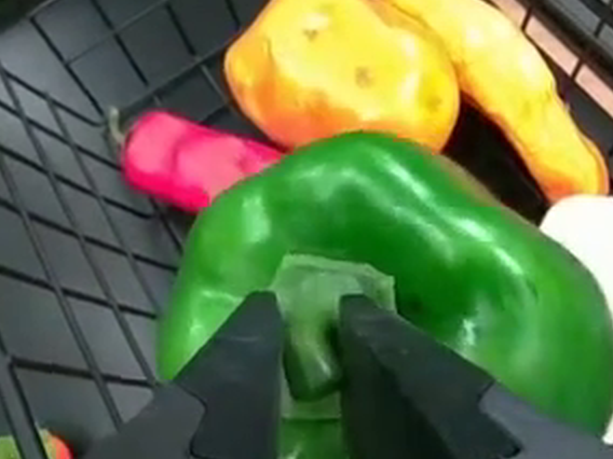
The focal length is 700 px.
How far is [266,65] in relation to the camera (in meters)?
0.247

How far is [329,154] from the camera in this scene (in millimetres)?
122

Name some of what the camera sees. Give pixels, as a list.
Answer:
- green pepper [406,307]

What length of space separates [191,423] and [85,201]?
0.256m

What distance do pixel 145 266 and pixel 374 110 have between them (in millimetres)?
116

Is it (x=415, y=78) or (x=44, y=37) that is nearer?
(x=415, y=78)

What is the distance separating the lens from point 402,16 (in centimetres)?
24.8

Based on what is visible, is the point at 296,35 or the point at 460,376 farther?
the point at 296,35

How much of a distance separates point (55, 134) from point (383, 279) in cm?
24.1

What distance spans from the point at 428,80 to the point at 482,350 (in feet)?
0.481

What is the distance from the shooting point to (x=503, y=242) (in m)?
0.113

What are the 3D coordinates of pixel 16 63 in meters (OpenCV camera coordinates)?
(-0.145, -0.083, 0.341)

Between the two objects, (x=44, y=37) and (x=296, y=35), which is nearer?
(x=296, y=35)

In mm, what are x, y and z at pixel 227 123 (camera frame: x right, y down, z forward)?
(-35, -46, 305)

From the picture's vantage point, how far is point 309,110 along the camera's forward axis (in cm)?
24.3

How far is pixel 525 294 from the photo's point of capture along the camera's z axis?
112 mm

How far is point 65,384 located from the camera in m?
0.274

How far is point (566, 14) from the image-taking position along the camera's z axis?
0.273 m
